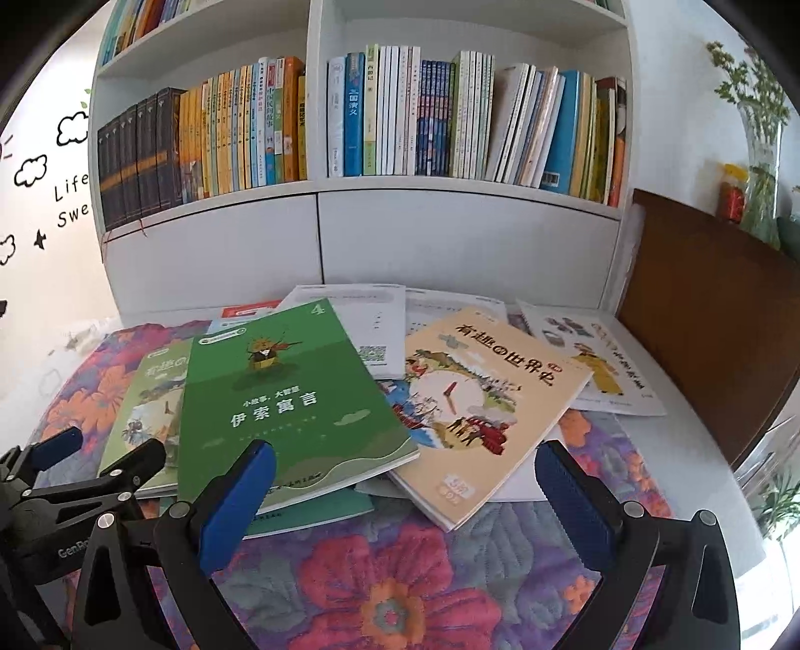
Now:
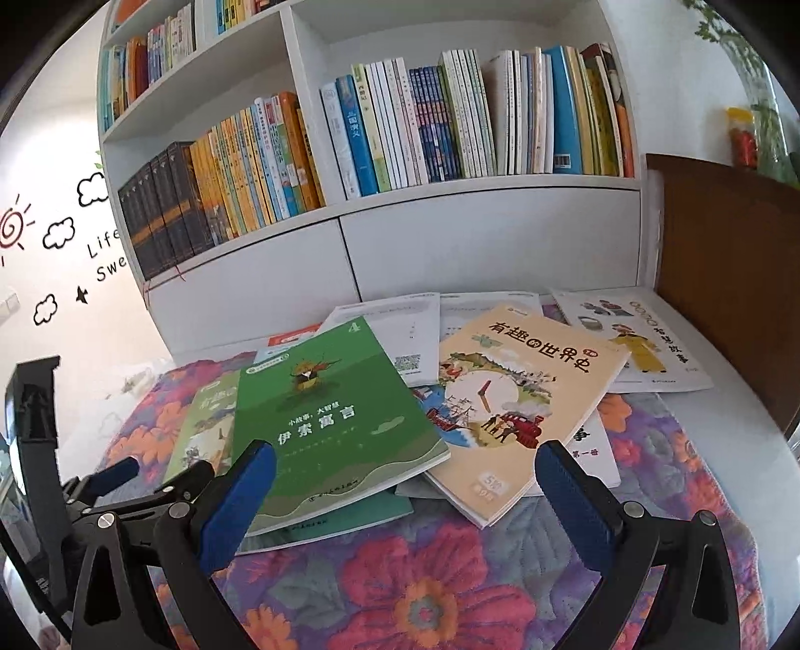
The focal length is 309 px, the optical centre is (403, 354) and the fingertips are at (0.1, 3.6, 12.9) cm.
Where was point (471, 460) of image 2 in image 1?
[436, 461]
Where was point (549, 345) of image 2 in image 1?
[514, 354]
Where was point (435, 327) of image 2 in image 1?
[401, 321]
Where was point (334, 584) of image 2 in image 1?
[291, 583]
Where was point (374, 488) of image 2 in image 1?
[338, 484]
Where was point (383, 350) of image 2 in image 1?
[348, 337]
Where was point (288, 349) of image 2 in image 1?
[245, 323]
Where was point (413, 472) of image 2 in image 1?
[379, 470]
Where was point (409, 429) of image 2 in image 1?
[374, 424]
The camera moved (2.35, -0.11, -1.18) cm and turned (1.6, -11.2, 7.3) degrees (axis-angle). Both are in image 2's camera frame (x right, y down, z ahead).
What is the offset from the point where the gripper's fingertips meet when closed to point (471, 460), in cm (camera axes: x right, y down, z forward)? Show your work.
Same point in image 1: (436, 461)
Lens distortion: small
Corrected for the turn = (436, 461) rotated by (-1.6, 11.2, -7.3) degrees = (515, 467)
Parallax in x = 515 − 471 = 44 px
Pixels from centre = 515 − 403 = 112 px
Depth = (focal length × move right − pixels from centre × move ahead) ÷ parallax = (309 × 2.35 − 112 × (-1.18)) ÷ 44 = (726.15 − (-132.16)) ÷ 44 = 858.31 ÷ 44 = 19.5 cm
Right of the camera ≈ 4.6 cm
Down from the camera ≈ 7.1 cm
From the fingertips = (right, down, depth) − fingertips = (4.6, 7.1, 19.5) − (0.1, 3.6, 12.9) = (4.5, 3.5, 6.6) cm
Between the fingers? no
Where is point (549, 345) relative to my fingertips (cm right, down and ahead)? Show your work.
Same point in image 1: (514, 354)
Lens distortion: too large to triangulate
Depth by eye ≈ 28.7 cm
Right of the camera ≈ 14.7 cm
Down from the camera ≈ -0.9 cm
From the fingertips = (right, down, depth) − fingertips = (14.7, -0.9, 28.7) − (0.1, 3.6, 12.9) = (14.6, -4.5, 15.8) cm
Between the fingers? no
